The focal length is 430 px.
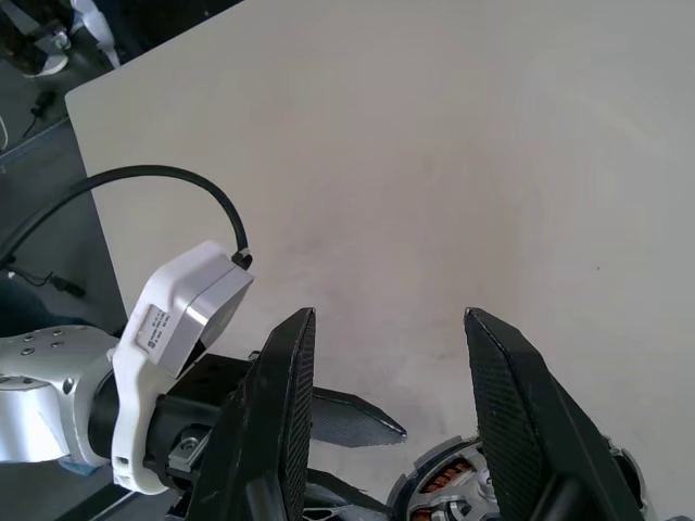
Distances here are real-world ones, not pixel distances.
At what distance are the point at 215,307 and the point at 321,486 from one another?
0.248 feet

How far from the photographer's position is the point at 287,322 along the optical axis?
0.305 ft

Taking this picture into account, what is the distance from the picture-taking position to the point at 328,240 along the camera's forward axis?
317mm

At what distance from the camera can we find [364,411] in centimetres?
18.1

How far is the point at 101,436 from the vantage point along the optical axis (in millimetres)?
180

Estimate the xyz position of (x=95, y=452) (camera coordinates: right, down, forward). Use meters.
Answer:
(-0.106, 0.083, 0.183)

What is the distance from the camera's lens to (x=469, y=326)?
9.7cm

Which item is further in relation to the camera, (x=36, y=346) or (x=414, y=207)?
(x=414, y=207)

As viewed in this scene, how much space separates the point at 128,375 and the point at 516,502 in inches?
5.75

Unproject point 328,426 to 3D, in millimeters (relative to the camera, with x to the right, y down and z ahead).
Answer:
(-6, 72, 186)

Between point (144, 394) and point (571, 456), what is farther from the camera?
point (144, 394)

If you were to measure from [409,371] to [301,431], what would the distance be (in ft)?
0.616

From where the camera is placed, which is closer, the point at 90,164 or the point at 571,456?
the point at 571,456

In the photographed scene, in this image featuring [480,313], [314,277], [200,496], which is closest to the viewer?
[200,496]

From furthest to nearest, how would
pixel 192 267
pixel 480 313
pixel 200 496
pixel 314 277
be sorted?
pixel 314 277 > pixel 192 267 > pixel 480 313 > pixel 200 496

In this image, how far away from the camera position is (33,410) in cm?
18.0

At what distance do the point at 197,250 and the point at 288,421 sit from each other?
0.120m

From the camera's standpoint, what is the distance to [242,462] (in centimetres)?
6.1

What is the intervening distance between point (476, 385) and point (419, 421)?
6.10 inches

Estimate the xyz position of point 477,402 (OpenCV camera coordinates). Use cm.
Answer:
(2.9, 3.1, 9.2)

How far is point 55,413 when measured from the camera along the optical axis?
182 millimetres

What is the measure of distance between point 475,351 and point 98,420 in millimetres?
167

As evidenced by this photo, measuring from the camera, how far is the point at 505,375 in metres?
0.076
